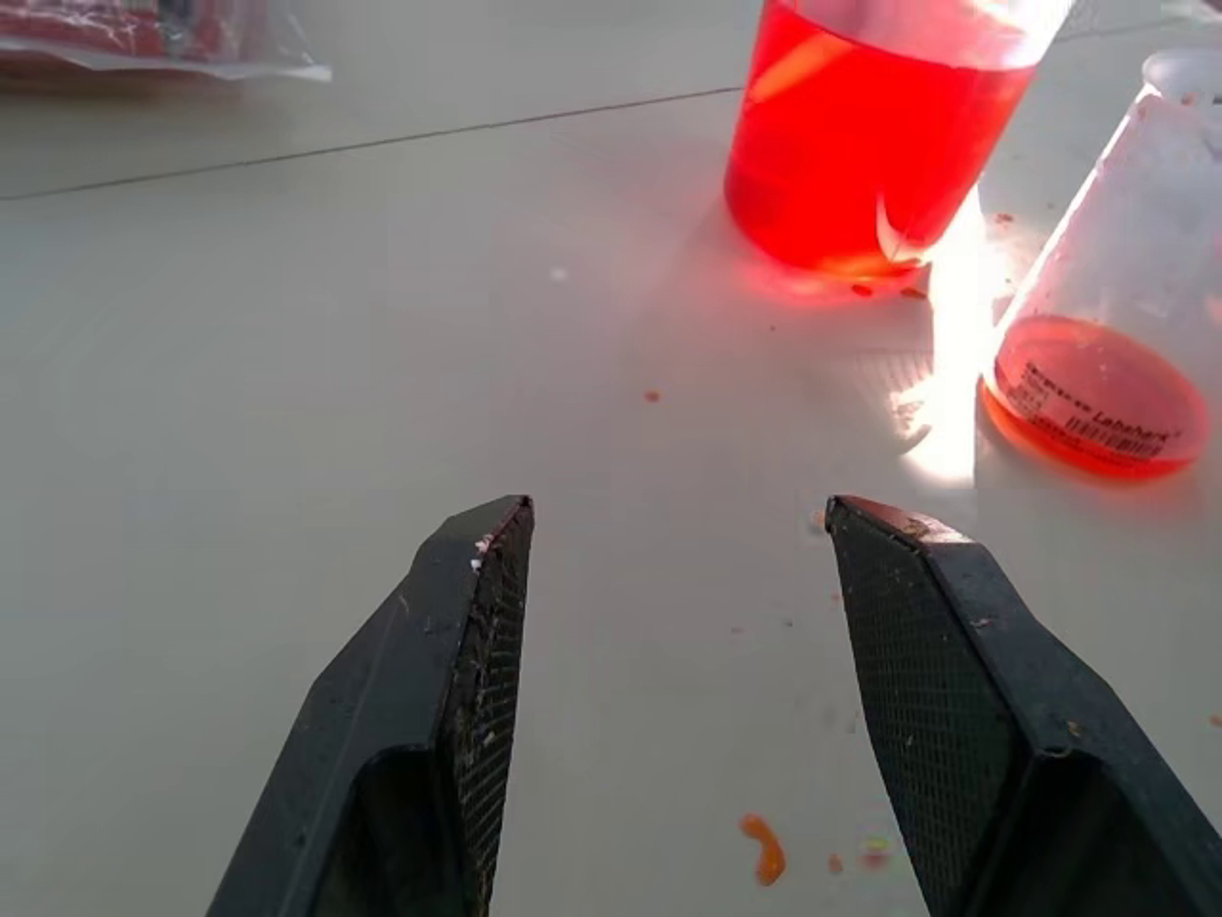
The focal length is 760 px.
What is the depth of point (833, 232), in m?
0.250
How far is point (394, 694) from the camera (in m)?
0.063
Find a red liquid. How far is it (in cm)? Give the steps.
Location: (860, 138)
Endpoints: (741, 120), (975, 182)
Size in the image = sqrt((975 - 741)^2 + (182 - 120)^2) = 242 px
Real size: about 8.0 cm
Distance from the camera = focal length * real size / size in the image = 760 * 8.0 / 242 = 25.1 cm
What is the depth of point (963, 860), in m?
0.067
